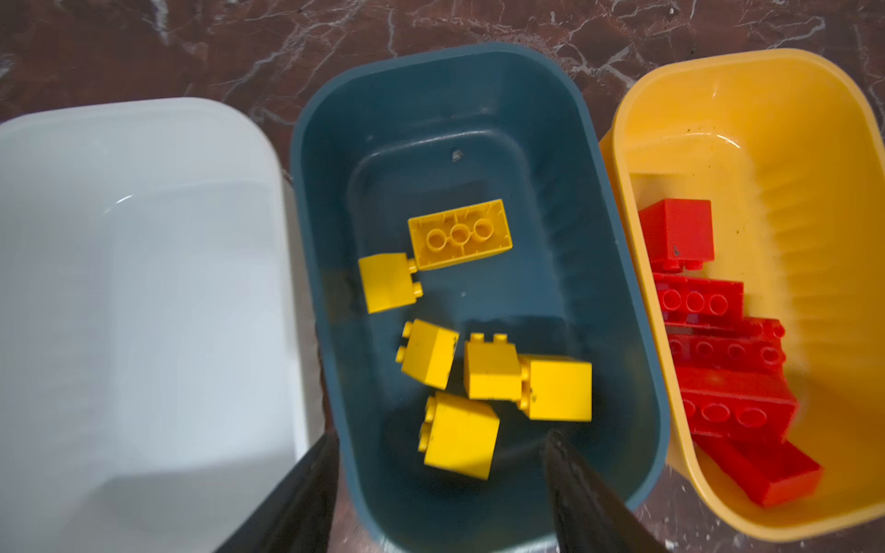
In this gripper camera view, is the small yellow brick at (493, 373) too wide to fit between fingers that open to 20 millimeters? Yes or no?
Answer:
yes
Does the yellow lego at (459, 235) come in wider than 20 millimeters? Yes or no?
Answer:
yes
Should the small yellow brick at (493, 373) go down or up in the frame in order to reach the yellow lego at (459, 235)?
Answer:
up
